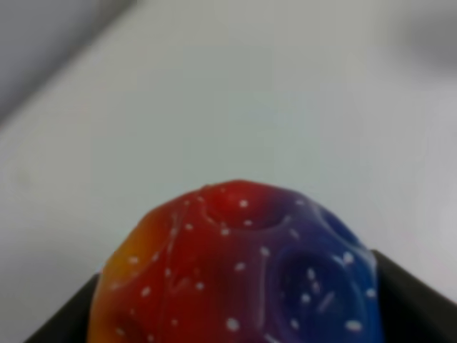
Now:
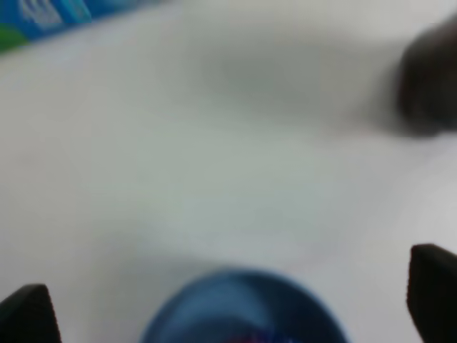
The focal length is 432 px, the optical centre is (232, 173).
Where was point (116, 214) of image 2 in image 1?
out of view
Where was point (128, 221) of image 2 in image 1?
out of view
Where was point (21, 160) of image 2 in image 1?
out of view
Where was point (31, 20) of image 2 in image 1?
out of view
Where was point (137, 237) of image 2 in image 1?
out of view
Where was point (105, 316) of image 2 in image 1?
out of view
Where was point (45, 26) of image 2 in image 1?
out of view
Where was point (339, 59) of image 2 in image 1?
out of view
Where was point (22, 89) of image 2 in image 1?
out of view
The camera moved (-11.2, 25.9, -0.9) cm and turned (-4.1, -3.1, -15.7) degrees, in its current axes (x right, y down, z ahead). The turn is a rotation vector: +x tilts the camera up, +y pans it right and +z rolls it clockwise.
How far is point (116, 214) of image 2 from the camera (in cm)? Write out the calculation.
Match in image 1: out of view, so can't triangulate
Depth ≈ 25.8 cm
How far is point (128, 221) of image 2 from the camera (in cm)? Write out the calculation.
Match in image 1: out of view, so can't triangulate
Depth ≈ 25.7 cm
